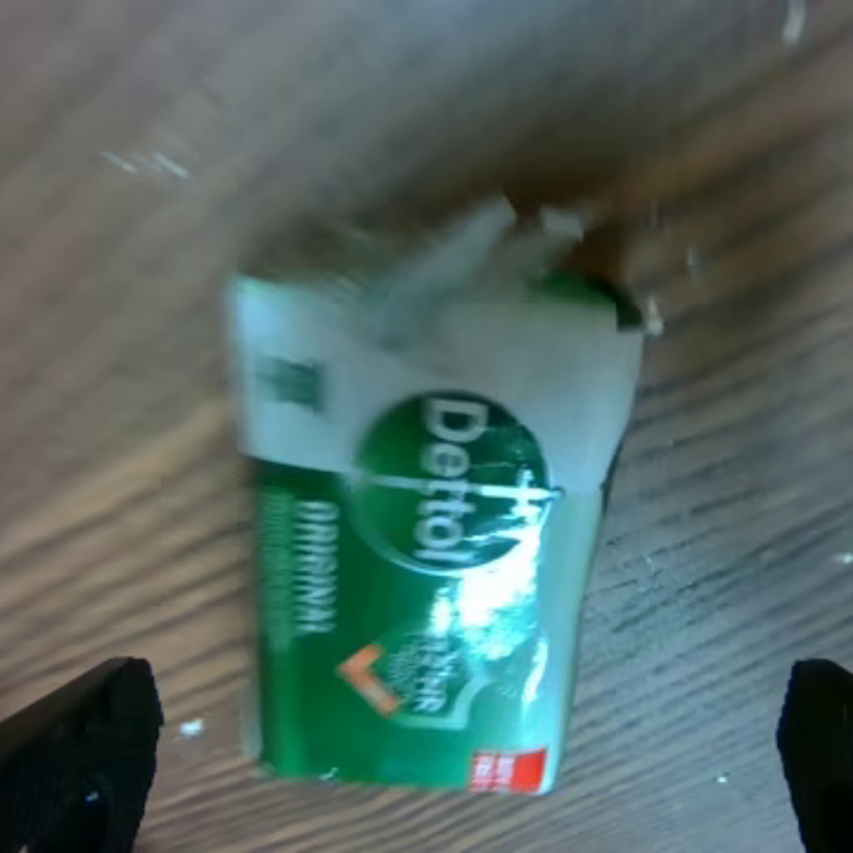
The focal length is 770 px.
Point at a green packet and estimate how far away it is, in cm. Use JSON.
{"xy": [441, 356], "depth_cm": 10.0}
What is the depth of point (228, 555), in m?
0.15
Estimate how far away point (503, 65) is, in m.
0.11
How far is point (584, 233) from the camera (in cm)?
12.0
